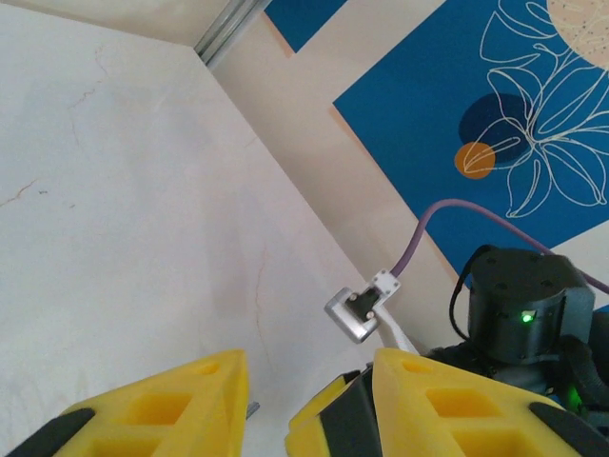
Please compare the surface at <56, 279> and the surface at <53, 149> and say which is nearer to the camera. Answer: the surface at <56, 279>
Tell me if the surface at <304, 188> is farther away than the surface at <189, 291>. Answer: yes
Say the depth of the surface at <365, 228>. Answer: 0.711 meters
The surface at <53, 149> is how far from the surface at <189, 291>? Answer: 0.182 meters
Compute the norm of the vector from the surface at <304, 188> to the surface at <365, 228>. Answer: 0.143 meters
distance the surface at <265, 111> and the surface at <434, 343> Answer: 0.555 meters
